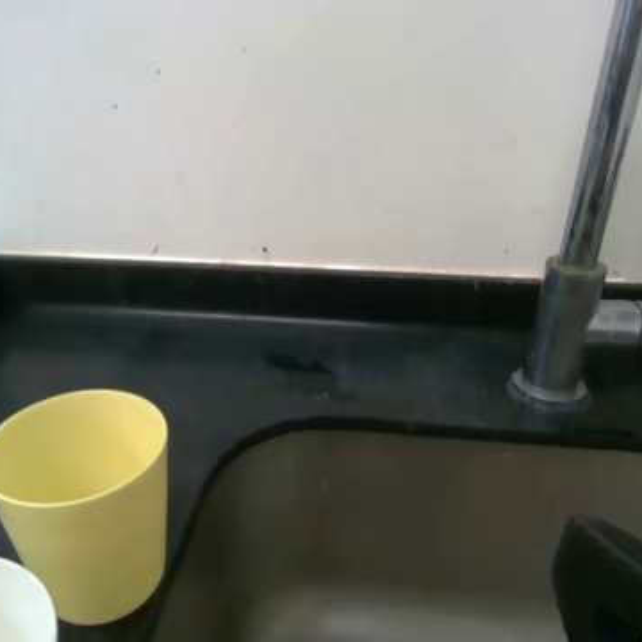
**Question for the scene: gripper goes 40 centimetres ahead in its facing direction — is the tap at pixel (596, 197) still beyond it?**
No.

